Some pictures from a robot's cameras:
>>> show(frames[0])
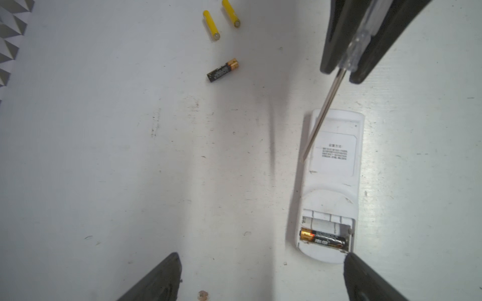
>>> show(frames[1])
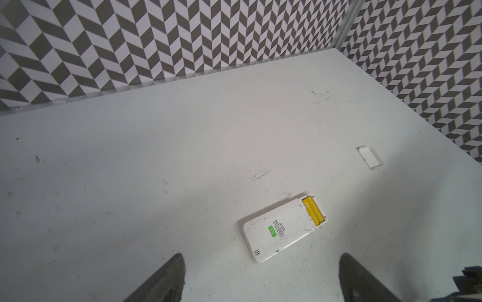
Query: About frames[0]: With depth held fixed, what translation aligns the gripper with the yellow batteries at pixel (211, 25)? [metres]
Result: left by 0.063 m; up by 0.145 m
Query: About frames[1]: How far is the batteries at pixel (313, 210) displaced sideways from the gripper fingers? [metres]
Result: right by 0.093 m
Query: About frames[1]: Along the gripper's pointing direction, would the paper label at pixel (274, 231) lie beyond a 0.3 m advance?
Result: no
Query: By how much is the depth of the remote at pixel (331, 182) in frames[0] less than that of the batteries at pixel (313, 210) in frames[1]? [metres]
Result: 0.112 m
